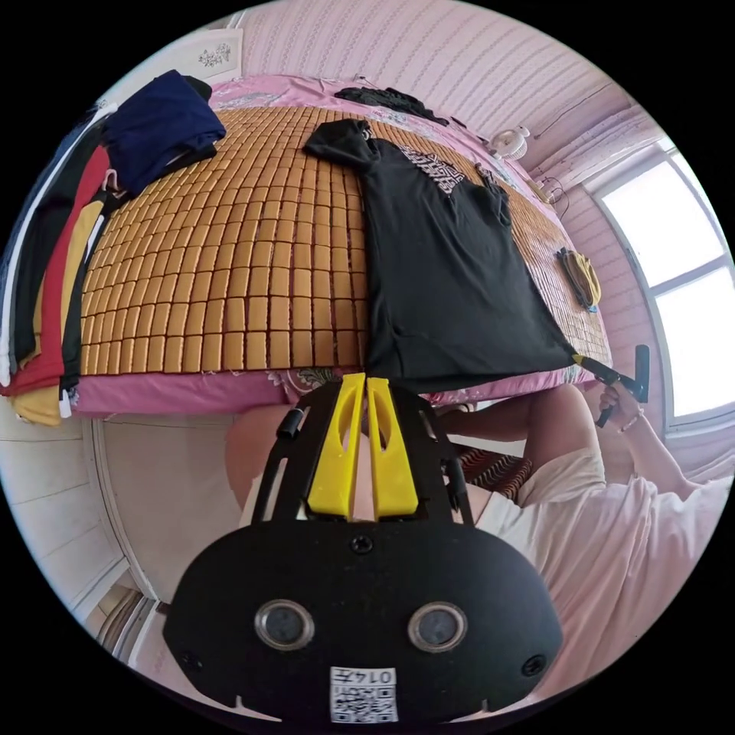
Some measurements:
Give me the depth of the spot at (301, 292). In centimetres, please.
About 24.4 centimetres.
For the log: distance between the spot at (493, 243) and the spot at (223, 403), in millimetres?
About 629 millimetres.
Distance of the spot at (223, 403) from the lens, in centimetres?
About 21.9 centimetres.
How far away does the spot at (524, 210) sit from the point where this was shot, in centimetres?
About 63.1 centimetres.
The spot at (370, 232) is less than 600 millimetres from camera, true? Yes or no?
Yes.
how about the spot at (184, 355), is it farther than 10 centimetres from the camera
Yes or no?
Yes.
